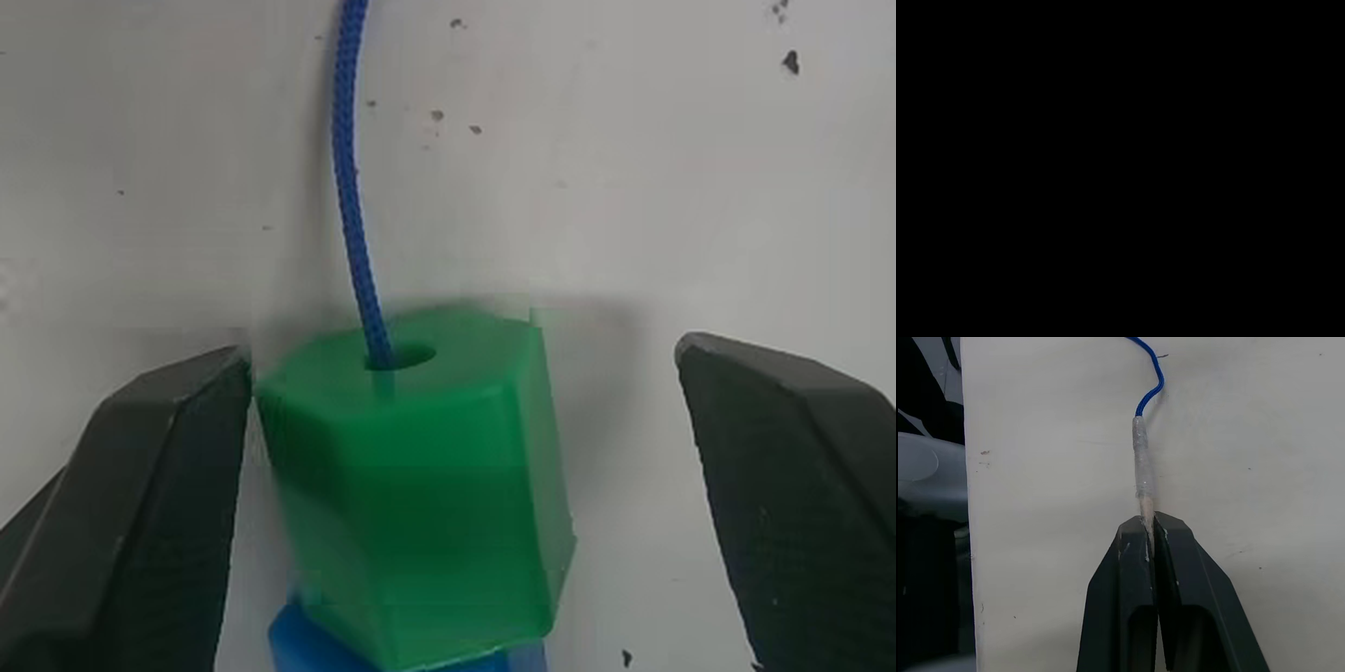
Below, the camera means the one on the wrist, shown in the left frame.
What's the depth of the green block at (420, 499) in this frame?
0.082m.

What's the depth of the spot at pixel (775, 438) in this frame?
0.078m.

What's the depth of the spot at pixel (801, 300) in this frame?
0.114m.

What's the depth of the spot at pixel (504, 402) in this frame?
0.081m.

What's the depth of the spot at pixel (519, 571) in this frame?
0.087m.

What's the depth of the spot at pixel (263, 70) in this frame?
0.097m.

